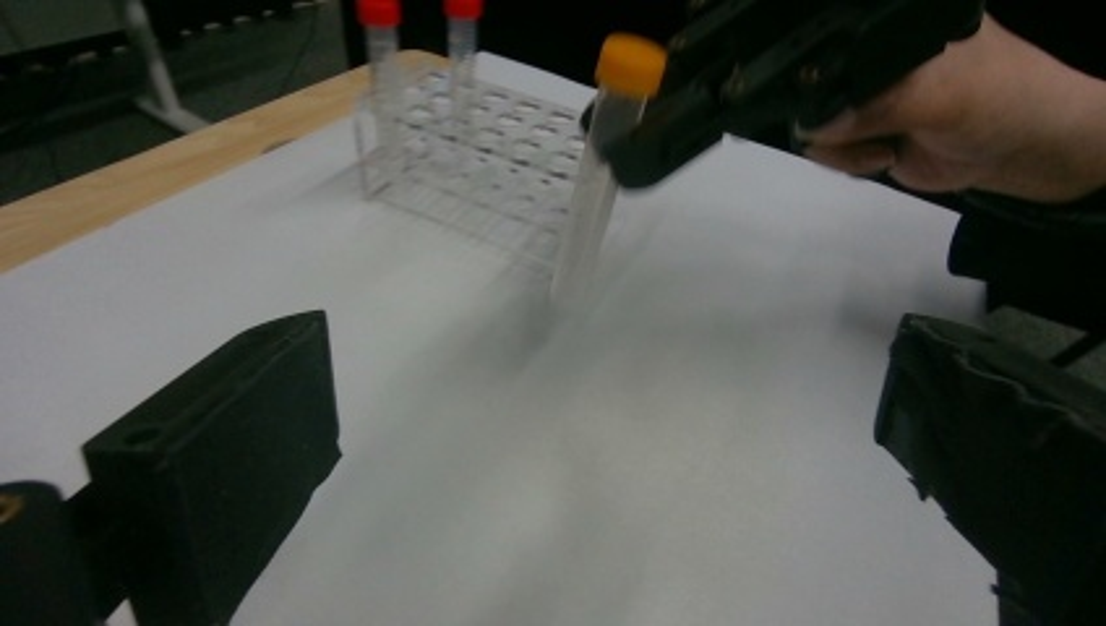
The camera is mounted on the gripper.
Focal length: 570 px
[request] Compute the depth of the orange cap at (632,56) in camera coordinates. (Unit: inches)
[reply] ~7.0in.
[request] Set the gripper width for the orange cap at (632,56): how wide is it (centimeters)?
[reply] ~2.0cm.
